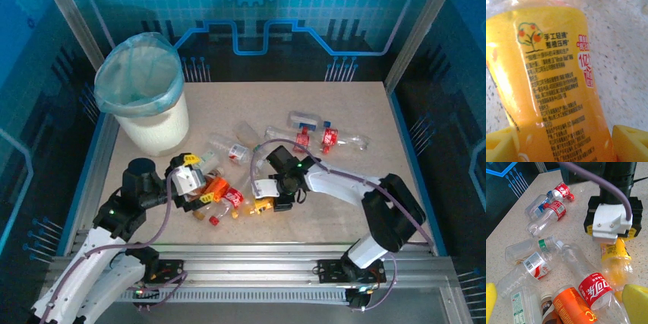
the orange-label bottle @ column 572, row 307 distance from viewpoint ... 246 mm
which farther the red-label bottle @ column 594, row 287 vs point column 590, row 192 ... point column 590, row 192
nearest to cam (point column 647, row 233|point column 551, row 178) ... point column 647, row 233
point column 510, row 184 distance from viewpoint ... 687 mm
